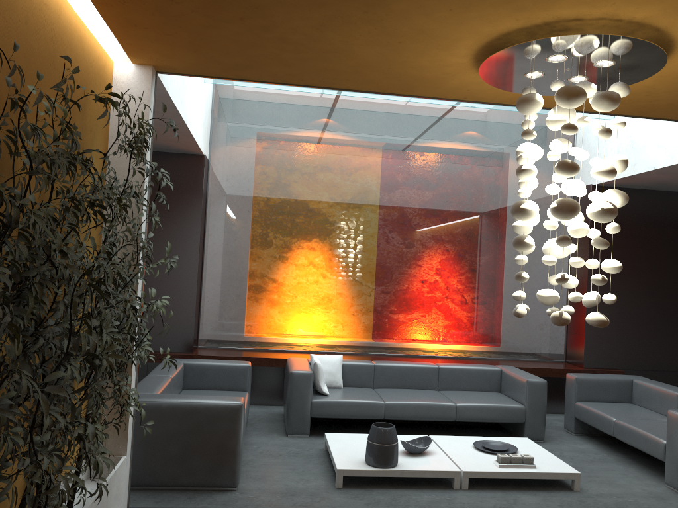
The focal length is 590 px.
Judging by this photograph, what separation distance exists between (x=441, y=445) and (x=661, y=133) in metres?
4.12

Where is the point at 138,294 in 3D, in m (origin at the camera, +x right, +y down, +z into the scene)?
(-1.34, 0.27, 3.93)

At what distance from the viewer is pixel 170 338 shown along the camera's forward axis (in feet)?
23.0

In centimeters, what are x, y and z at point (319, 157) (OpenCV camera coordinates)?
(-26, -128, 775)

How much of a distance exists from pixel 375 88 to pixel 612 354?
17.9 ft

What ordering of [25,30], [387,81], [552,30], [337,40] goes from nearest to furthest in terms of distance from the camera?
[25,30] → [552,30] → [337,40] → [387,81]

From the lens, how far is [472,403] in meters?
6.13

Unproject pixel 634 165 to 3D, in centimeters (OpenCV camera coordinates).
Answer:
(344, -104, 682)

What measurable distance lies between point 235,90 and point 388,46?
466 cm

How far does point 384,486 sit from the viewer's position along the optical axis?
4.67m

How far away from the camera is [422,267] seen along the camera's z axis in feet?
25.9

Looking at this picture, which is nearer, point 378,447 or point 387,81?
point 387,81

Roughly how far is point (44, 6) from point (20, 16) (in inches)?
11.0

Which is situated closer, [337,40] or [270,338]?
[337,40]

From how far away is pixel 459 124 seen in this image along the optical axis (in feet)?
26.2

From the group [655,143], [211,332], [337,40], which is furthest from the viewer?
[211,332]

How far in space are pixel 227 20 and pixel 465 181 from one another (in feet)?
17.7

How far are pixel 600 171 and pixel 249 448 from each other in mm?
3932

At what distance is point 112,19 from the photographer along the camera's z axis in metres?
3.21

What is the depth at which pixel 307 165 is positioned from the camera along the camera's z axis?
7734mm

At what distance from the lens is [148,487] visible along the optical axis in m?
4.34

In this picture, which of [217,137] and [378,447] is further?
[217,137]

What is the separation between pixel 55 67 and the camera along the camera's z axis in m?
2.90
